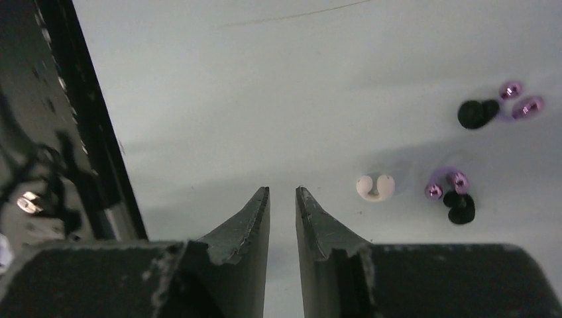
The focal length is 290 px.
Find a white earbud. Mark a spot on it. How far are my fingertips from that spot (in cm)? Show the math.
Where the fingertips would meet: pixel (282, 193), depth ≈ 14.9 cm
White earbud: pixel (385, 181), depth ≈ 21.4 cm
Ahead = object depth - fingertip depth = 21.4 - 14.9 = 6.5 cm
Right of the fingertips ≈ 7.7 cm
Down from the fingertips ≈ -0.1 cm
Distance = √(ahead² + right² + down²) = √(6.5² + 7.7² + (-0.1)²) = 10.1 cm
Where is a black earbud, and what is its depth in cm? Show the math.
Pixel: (457, 201)
Edges: (459, 194), (459, 224)
Apparent size = 224 - 194 = 30 px
Real size ≈ 2.3 cm
Distance = focal length · real size / apparent size = 290 · 2.3 / 30 = 22.2 cm
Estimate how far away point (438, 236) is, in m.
0.231
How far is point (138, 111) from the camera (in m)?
0.210
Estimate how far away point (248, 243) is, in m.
0.077
